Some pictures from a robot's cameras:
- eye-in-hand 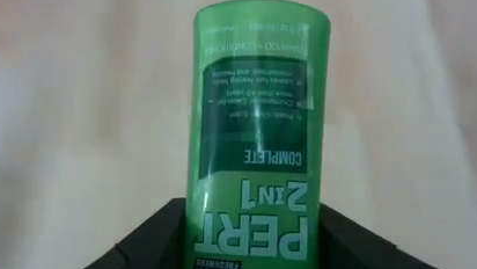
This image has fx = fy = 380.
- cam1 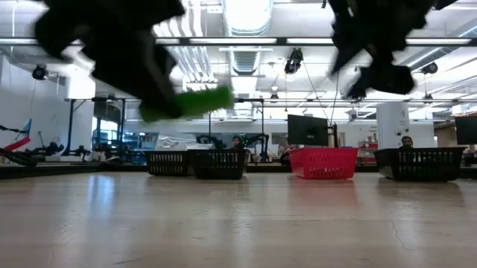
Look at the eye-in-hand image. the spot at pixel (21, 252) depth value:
174 millimetres
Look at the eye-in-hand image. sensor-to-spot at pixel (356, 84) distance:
195 millimetres
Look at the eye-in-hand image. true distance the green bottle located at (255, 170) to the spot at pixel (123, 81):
145 millimetres
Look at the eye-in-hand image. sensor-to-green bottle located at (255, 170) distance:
84 millimetres
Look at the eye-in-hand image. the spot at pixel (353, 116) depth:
188 millimetres
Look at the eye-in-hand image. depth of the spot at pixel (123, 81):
207 millimetres
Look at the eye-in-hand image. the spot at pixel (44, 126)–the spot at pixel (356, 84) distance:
168 millimetres
